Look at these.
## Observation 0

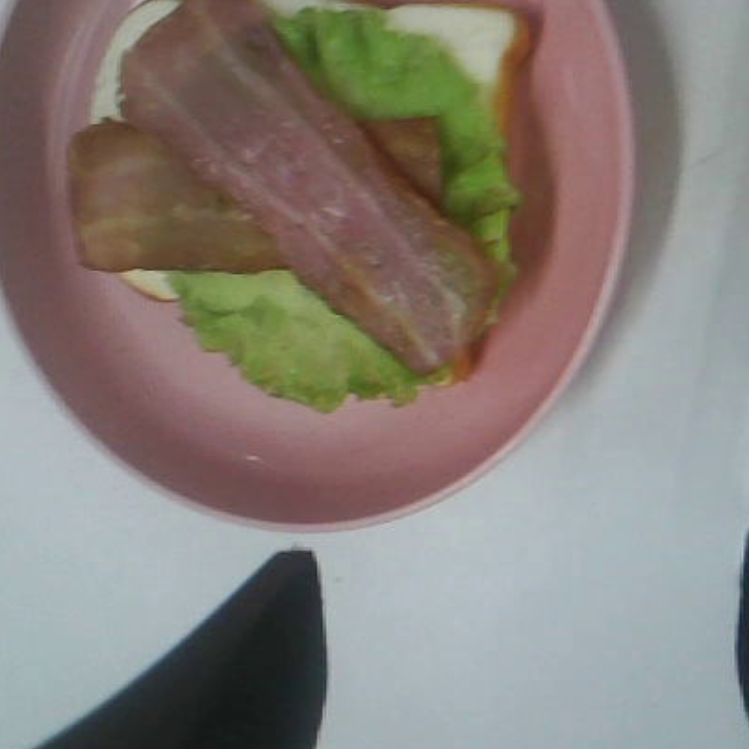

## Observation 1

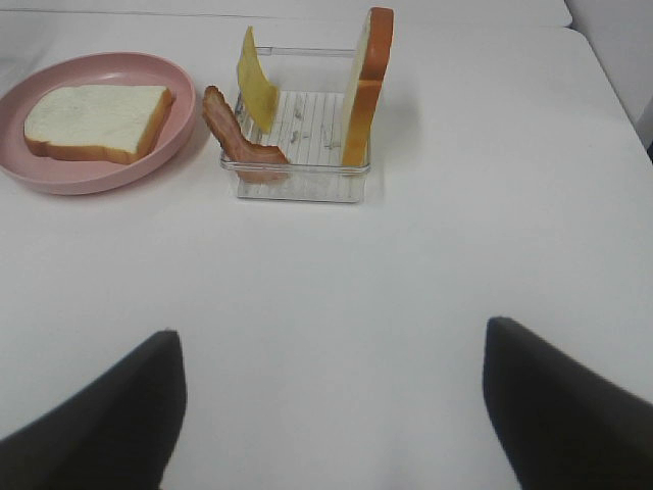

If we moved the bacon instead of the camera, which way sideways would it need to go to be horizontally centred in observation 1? right
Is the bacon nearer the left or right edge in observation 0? left
